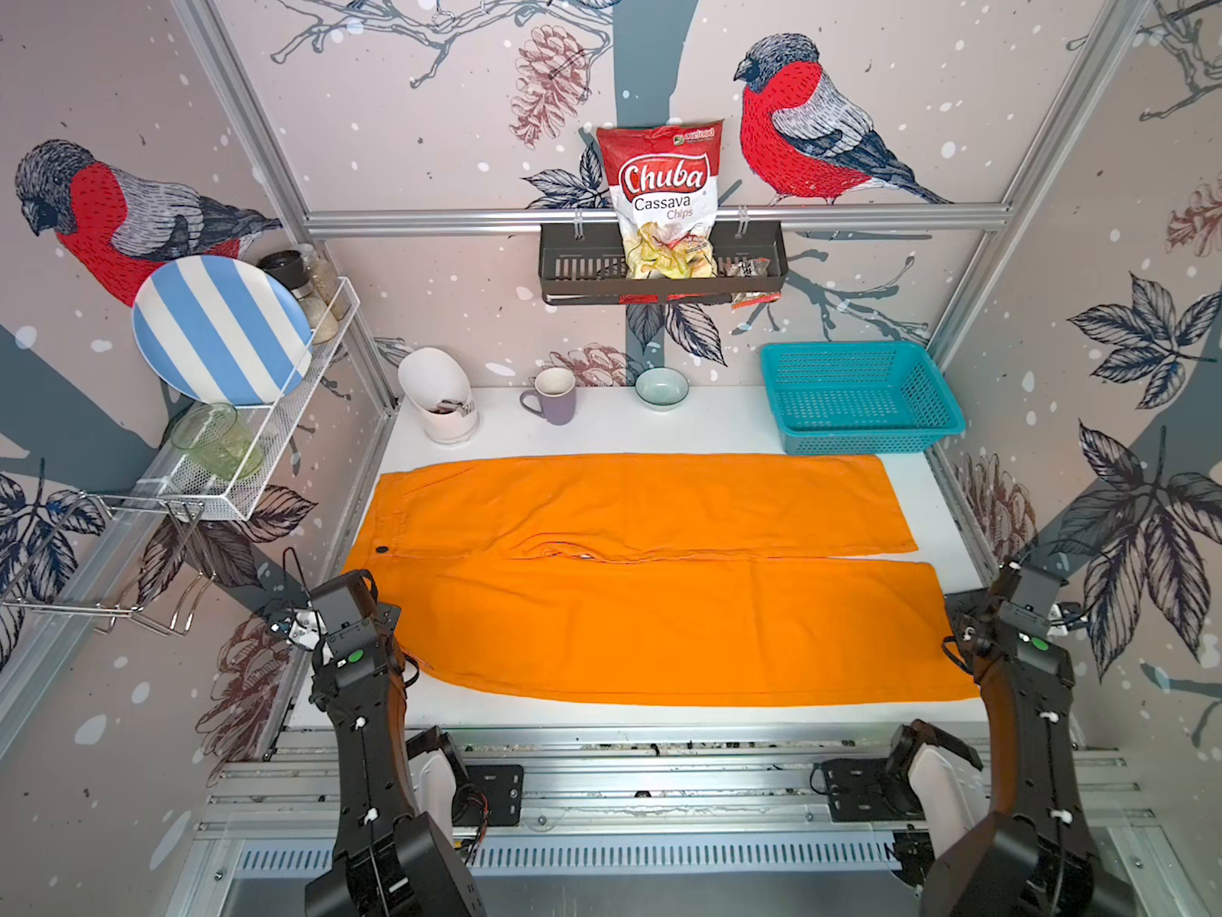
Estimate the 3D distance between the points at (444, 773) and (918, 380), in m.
1.104
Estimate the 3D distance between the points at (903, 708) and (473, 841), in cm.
63.4
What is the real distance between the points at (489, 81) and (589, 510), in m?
0.708
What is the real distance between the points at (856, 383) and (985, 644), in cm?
75.4
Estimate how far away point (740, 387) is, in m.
1.264
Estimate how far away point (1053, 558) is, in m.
0.890
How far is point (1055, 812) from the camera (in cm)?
42.8
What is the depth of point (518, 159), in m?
0.896
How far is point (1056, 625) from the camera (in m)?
0.694
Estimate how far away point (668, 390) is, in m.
1.209
